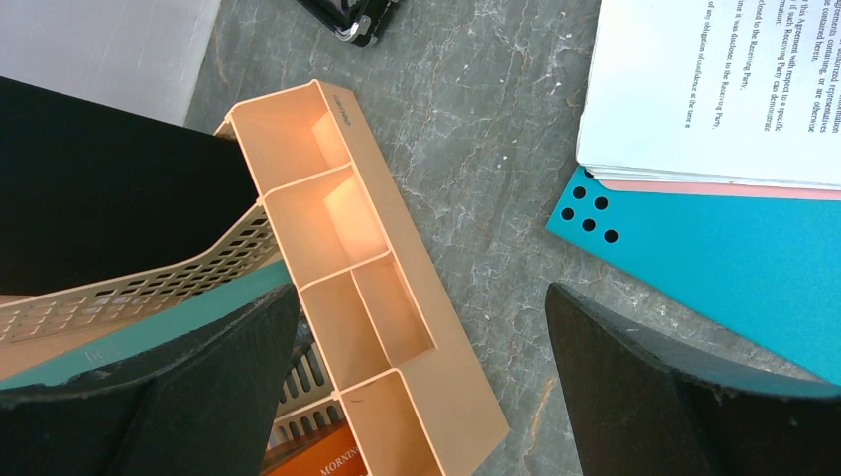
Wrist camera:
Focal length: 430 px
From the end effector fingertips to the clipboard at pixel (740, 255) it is 186 millimetres.
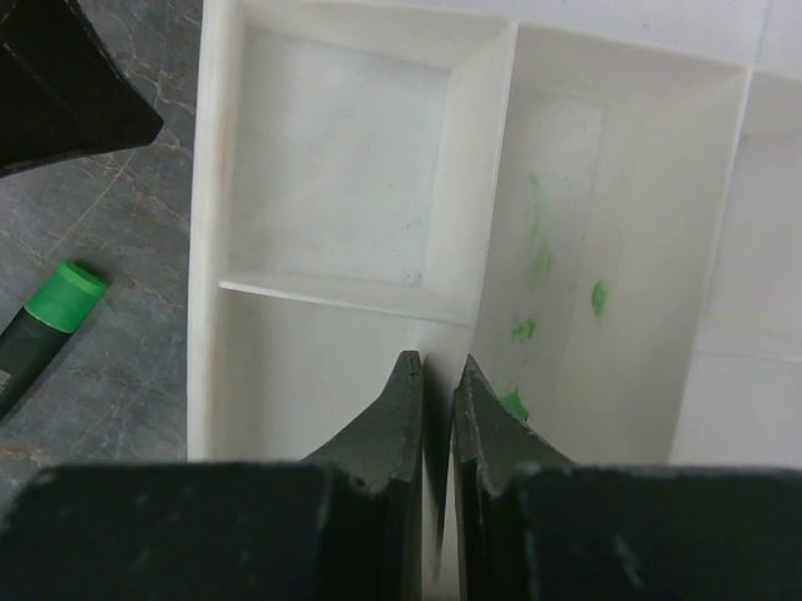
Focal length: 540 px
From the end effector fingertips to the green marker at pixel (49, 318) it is 261 millimetres.
